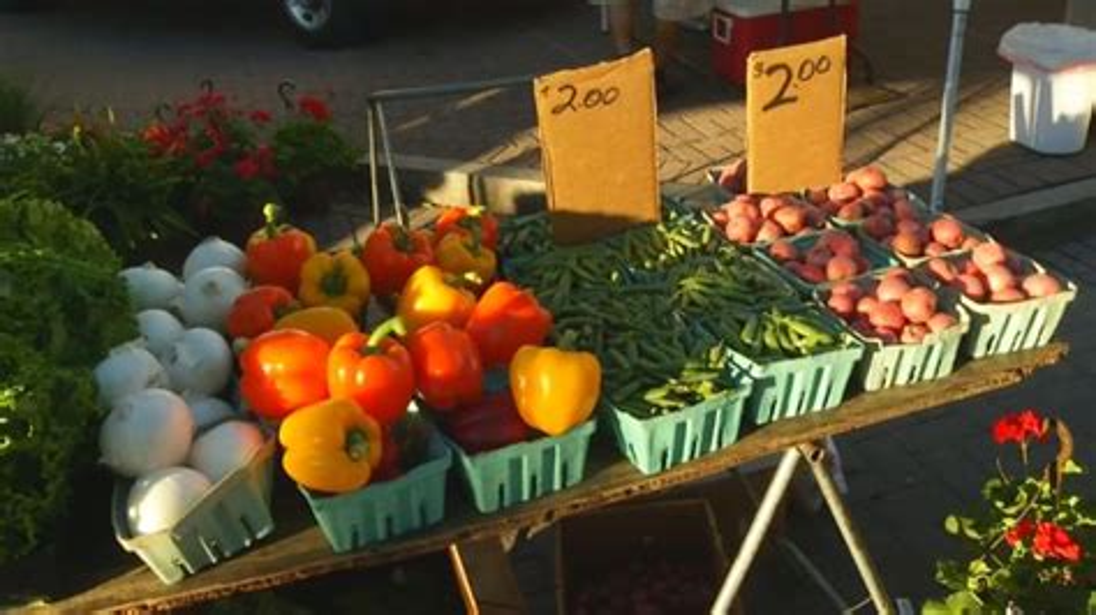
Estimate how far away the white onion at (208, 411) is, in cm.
198.6
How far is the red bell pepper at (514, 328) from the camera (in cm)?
210.2
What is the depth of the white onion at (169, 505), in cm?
177.5
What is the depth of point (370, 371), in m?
1.883
